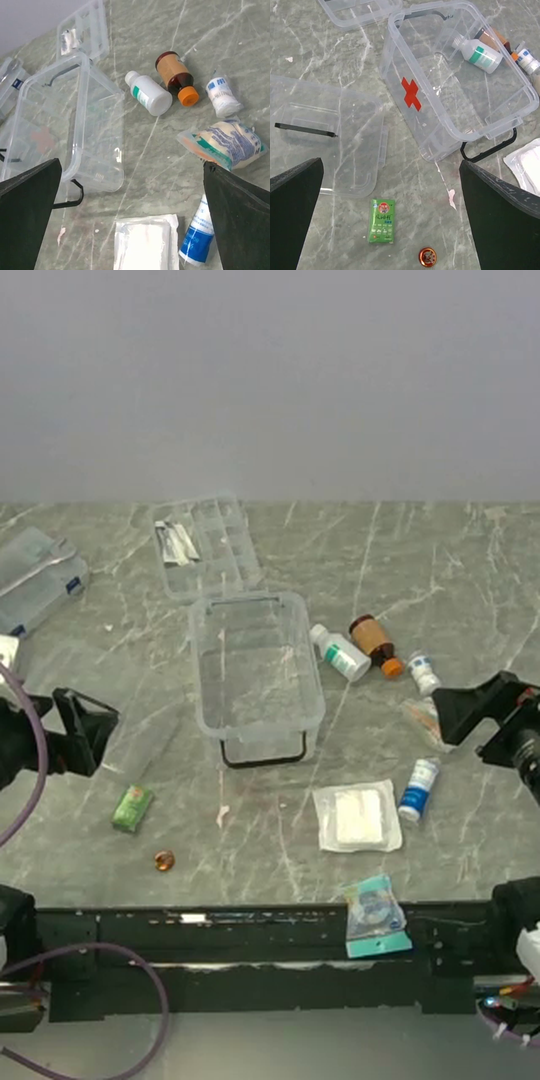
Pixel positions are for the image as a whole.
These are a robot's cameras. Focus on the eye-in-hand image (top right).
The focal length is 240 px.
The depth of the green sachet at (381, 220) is 0.34 m.
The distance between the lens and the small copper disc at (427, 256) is 0.35 m.
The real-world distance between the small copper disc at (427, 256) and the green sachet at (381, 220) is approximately 0.09 m.
